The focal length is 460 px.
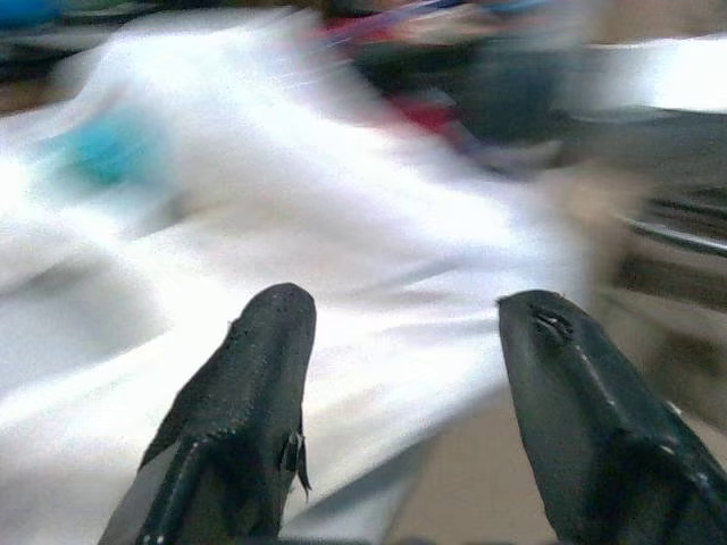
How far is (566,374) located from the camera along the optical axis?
6.9 centimetres

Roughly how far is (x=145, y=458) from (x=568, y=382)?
0.060 m

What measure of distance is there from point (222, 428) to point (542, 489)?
2.26 inches

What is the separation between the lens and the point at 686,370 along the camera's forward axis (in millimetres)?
906

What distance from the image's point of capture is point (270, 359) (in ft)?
0.231

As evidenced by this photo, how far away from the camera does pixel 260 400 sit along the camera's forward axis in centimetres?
6.4

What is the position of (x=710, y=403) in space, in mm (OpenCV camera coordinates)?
(640, 241, 852)

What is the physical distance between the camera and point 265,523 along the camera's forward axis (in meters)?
0.069

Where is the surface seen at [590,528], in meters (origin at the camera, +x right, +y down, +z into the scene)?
(0.032, 0.036, 0.065)

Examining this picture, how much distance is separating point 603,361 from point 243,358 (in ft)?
0.176

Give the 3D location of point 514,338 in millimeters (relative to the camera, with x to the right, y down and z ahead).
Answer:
(28, 12, 88)

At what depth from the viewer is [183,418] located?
6.1 cm

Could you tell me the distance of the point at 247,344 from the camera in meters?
0.073

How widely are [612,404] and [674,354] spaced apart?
40.98 inches

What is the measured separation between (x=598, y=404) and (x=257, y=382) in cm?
4.7

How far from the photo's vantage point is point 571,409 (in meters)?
0.067

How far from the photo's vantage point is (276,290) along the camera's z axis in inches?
3.86
